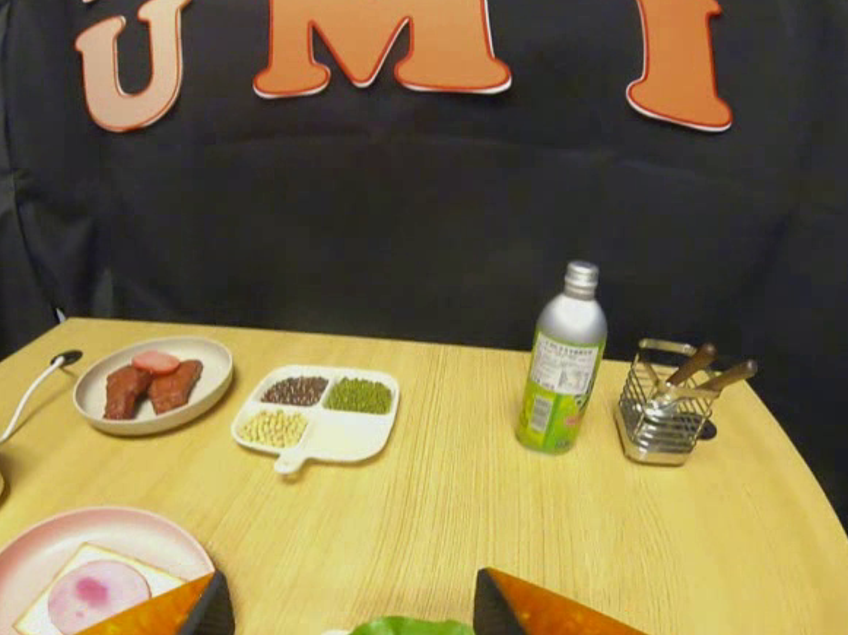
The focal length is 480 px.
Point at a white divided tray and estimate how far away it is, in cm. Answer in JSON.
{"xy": [345, 432], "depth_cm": 47.0}
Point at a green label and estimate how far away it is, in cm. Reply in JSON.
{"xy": [564, 378], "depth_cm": 38.9}
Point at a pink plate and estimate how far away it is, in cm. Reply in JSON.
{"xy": [53, 556], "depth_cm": 31.0}
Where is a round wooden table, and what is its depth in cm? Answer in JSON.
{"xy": [549, 527], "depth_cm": 35.5}
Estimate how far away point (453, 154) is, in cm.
57.6
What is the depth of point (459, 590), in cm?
31.3
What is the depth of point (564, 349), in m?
0.377
